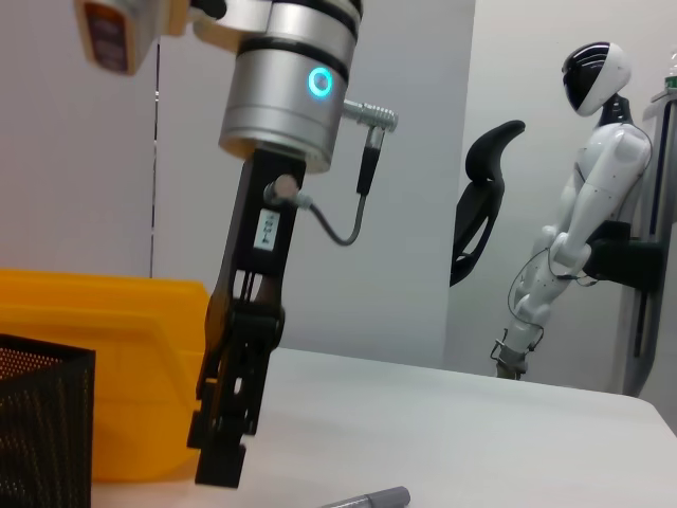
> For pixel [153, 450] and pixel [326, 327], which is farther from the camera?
pixel [326, 327]
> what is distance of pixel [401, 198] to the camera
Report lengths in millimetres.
856
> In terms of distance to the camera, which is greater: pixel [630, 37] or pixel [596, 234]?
pixel [630, 37]
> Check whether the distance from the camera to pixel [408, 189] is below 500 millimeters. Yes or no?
no
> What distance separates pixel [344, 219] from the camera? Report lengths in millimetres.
861
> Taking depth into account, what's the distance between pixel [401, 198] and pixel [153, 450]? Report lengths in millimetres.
511
